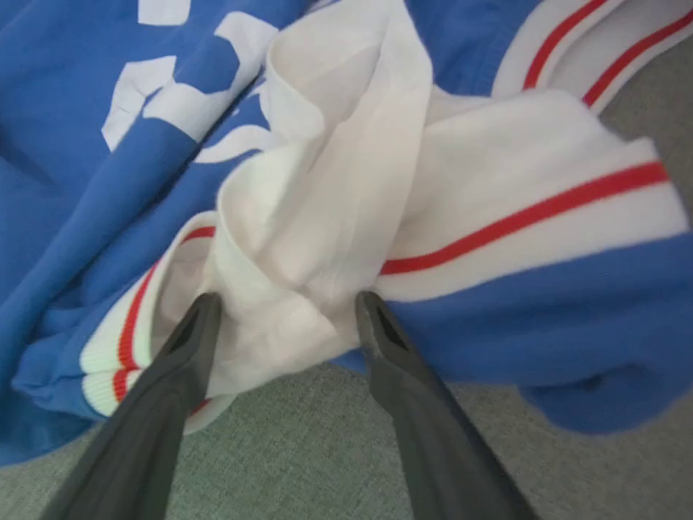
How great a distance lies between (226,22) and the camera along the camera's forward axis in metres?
0.136

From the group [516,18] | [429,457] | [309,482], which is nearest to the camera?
[429,457]

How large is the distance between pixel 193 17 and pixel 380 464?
0.200 metres

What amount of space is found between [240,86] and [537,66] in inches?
4.42

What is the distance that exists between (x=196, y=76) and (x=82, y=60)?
8.0cm

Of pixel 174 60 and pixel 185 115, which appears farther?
pixel 174 60

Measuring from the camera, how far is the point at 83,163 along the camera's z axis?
0.471 feet

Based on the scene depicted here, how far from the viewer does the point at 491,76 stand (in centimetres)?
13.8

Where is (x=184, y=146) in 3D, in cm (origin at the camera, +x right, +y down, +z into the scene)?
(-6.0, -4.2, 12.6)

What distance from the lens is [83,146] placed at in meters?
0.146

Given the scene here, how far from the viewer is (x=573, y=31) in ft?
0.467

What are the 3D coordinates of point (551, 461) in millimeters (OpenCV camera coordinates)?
(64, 63, 120)

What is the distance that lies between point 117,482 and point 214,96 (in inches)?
4.91

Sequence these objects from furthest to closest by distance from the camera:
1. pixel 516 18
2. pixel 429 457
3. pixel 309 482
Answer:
pixel 516 18 > pixel 309 482 > pixel 429 457

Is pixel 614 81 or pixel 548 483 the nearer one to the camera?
pixel 548 483

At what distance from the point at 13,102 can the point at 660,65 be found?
0.957 feet

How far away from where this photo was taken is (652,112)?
150 mm

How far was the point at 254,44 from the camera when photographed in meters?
0.134

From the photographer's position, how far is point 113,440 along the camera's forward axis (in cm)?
5.7

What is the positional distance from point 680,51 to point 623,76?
1.42 inches

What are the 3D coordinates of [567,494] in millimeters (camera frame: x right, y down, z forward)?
(68, 73, 119)

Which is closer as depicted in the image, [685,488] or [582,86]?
[685,488]

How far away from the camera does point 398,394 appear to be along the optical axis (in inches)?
3.12
